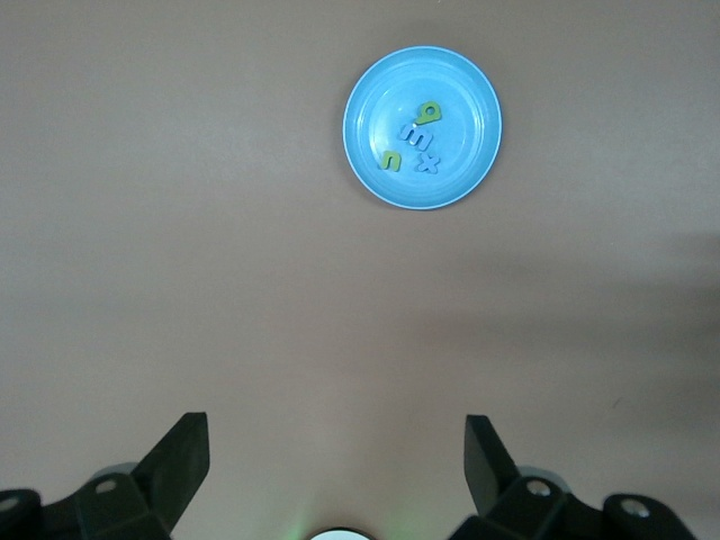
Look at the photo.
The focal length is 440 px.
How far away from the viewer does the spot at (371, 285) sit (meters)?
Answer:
0.61m
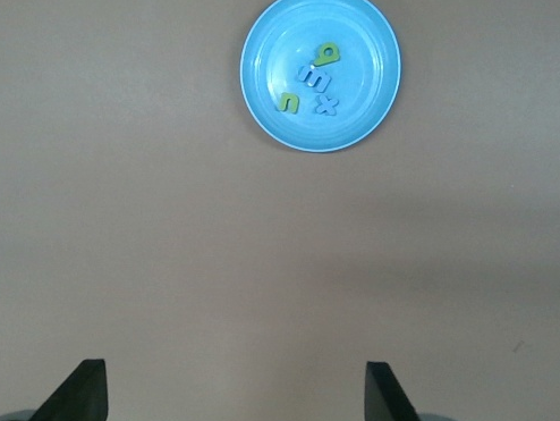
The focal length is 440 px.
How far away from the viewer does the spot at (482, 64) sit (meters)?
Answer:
0.57m
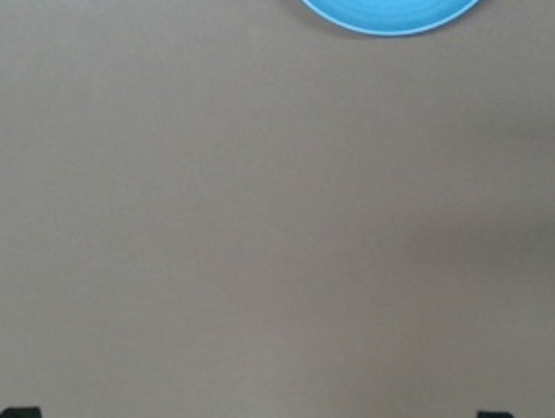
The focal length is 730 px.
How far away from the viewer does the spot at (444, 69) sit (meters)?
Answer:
0.59m
